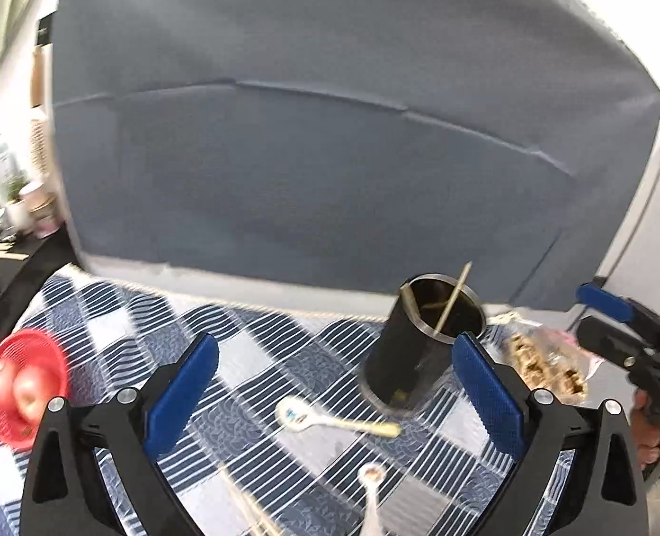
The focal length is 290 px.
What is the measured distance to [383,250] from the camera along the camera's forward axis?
45.1 centimetres

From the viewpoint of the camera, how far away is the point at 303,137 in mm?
339

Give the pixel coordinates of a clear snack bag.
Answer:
(548, 367)

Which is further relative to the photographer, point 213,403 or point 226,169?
point 226,169

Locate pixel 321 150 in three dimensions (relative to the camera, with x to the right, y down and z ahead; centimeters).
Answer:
(-1.1, -14.9, 35.1)

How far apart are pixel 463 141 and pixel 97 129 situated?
54.5 centimetres

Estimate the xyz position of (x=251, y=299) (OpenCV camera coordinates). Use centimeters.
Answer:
(-12.9, 5.2, 46.9)

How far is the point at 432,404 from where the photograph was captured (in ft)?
1.203

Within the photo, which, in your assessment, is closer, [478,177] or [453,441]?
[453,441]

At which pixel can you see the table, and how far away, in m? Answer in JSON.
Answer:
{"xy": [249, 352], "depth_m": 0.388}

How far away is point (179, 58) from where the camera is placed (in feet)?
0.856

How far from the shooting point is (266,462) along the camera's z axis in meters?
0.273

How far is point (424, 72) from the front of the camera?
0.283 meters

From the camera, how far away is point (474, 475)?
0.278 meters

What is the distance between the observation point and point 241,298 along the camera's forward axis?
18.34 inches

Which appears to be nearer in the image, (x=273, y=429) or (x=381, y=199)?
(x=273, y=429)

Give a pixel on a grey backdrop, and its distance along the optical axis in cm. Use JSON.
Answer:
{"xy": [334, 135], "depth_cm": 33.8}

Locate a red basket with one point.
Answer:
(22, 386)

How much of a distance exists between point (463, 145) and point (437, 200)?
90 mm

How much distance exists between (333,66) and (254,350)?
38.6cm

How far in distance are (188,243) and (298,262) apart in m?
0.189
